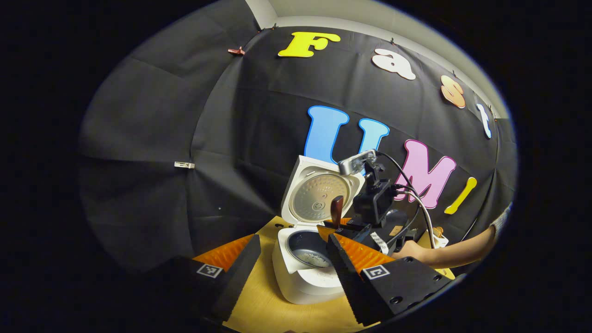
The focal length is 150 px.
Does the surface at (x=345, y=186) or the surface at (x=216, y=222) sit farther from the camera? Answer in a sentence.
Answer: The surface at (x=216, y=222) sits farther back.
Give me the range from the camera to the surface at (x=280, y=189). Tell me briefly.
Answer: About 26.6 in from the camera.
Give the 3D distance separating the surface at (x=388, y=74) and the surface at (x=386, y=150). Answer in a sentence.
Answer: It's about 16.2 in.
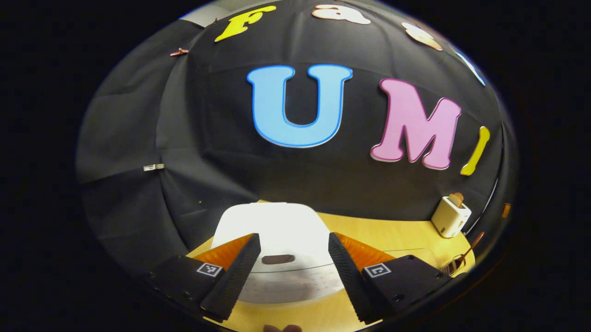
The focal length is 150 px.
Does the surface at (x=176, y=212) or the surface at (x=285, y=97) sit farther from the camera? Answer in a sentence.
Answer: The surface at (x=176, y=212) sits farther back.
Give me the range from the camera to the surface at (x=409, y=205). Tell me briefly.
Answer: About 19.0 in from the camera.
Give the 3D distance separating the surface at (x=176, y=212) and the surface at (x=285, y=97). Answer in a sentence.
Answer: It's about 30.0 in.
